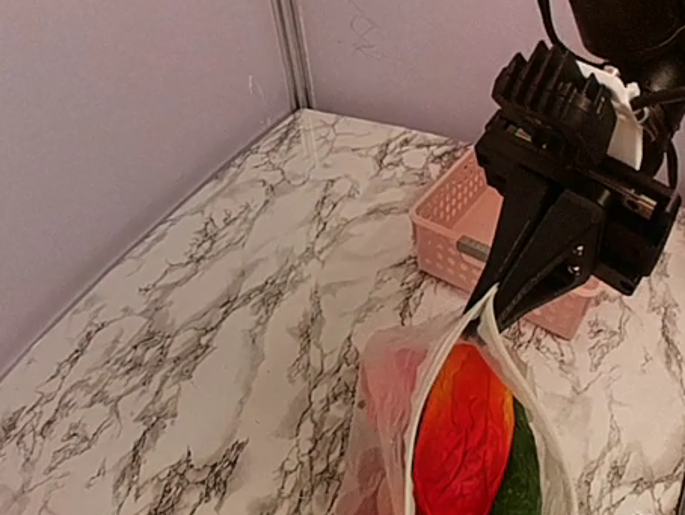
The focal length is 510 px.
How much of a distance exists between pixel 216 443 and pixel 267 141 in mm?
533

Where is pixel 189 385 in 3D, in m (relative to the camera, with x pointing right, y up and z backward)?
(-0.156, -0.130, -0.490)

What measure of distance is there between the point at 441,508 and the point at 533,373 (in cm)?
27.2

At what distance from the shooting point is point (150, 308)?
577mm

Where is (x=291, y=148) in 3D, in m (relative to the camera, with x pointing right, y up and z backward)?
(-0.080, 0.174, -0.801)

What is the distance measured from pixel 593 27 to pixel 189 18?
0.606 m

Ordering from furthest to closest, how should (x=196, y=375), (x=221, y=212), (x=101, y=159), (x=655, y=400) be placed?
1. (x=221, y=212)
2. (x=101, y=159)
3. (x=196, y=375)
4. (x=655, y=400)

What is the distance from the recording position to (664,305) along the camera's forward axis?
499mm

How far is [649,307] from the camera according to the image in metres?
0.499

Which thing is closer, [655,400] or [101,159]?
[655,400]

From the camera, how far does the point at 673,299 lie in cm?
50.2

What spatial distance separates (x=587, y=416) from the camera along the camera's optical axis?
41.8cm

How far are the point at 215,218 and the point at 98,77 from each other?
24.9cm

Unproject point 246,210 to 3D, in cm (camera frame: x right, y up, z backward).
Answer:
(-13.2, 6.5, -69.3)

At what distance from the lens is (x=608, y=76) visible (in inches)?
6.01

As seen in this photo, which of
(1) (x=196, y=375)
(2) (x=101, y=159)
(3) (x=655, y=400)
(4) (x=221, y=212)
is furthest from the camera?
(4) (x=221, y=212)

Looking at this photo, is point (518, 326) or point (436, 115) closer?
point (518, 326)

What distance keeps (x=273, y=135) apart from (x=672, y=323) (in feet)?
2.164

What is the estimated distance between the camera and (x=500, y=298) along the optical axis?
0.706 feet

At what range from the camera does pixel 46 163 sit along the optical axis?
537mm

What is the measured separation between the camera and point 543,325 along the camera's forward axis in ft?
1.611

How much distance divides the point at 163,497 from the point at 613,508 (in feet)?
1.299

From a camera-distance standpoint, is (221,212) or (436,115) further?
(436,115)
